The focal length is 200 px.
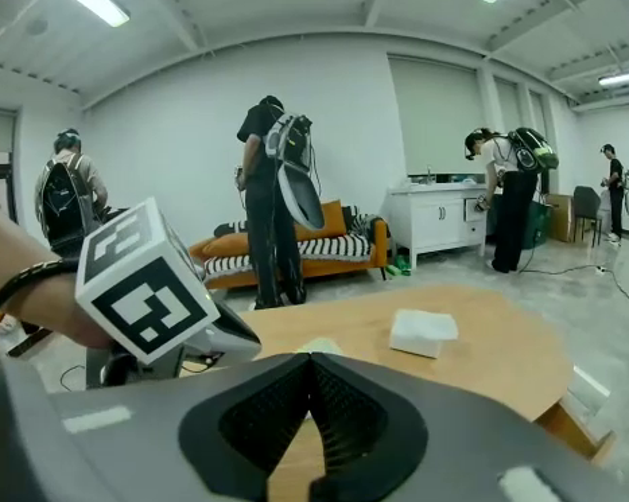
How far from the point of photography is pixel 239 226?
206.3cm

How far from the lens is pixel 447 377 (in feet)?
0.92

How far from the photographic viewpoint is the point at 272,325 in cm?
52.7

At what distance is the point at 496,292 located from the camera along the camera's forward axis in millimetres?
479

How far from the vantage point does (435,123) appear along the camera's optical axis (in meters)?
2.07

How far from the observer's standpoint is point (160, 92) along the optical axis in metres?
1.67

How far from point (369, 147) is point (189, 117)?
2.01 metres

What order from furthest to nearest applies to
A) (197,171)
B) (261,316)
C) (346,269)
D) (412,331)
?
1. (197,171)
2. (346,269)
3. (261,316)
4. (412,331)

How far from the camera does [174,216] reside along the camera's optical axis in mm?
2039

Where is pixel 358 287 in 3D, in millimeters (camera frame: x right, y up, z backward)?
(373, -304, -1669)

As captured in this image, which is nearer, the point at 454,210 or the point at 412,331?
the point at 412,331

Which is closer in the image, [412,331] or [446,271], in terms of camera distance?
[412,331]

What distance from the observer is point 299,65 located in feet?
5.74

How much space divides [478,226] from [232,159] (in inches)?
105.32

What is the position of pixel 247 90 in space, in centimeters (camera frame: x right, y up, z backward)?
(-70.8, 171.2, -178.6)

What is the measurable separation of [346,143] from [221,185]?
4.596 ft

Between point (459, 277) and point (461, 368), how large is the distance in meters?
1.57

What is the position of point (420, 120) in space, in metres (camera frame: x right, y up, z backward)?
(1.277, 1.569, -2.051)

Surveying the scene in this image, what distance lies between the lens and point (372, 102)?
74.80 inches

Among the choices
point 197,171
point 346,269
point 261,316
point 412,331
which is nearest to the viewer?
point 412,331

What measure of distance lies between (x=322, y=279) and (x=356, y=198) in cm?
93.1

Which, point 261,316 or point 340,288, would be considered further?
point 340,288

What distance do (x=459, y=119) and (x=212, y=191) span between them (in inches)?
125.35
